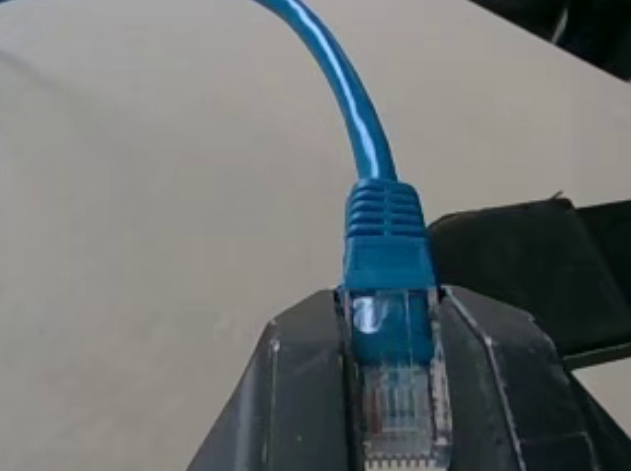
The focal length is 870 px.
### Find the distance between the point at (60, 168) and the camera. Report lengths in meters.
Maybe 0.23 meters.

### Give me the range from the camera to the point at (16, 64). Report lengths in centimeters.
Looks like 26 centimeters.

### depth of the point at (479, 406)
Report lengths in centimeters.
Roughly 8 centimeters.

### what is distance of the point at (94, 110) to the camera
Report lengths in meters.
0.26 meters.

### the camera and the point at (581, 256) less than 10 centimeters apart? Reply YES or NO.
NO.

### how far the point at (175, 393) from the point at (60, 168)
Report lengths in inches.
My estimate is 3 inches.

